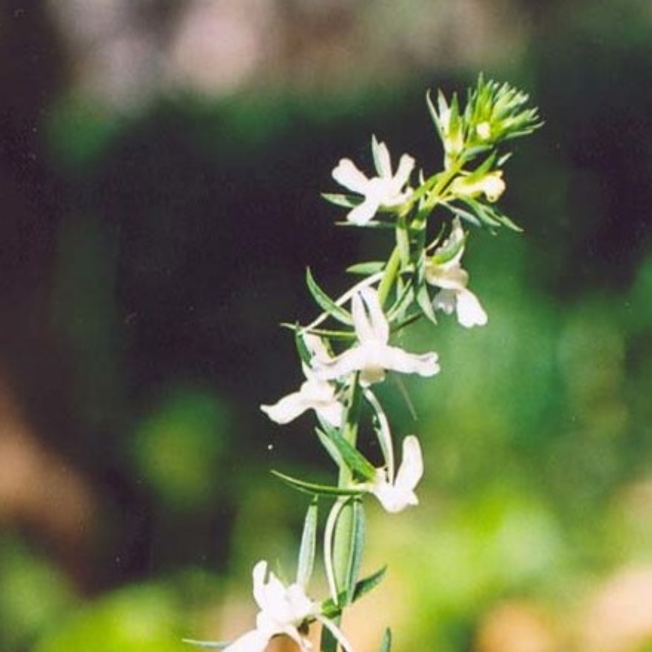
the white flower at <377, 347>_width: 1.0 cm
